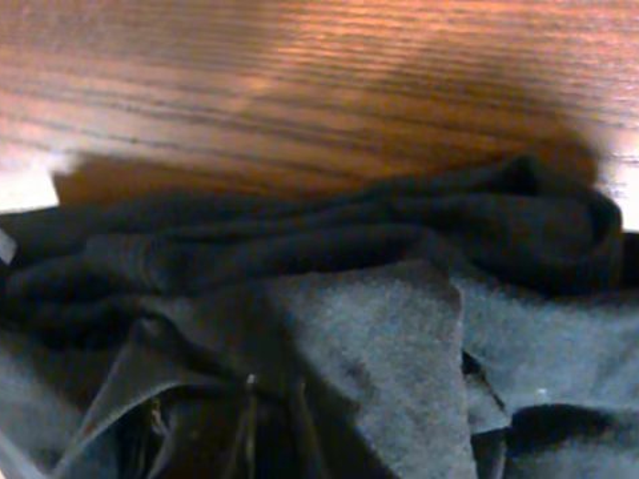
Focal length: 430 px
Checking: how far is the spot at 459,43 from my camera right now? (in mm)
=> 118
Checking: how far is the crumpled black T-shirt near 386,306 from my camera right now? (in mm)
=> 95
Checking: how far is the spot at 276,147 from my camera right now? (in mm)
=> 142
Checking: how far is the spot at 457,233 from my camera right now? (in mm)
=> 119
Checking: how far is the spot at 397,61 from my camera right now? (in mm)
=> 123
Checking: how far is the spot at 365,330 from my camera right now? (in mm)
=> 95
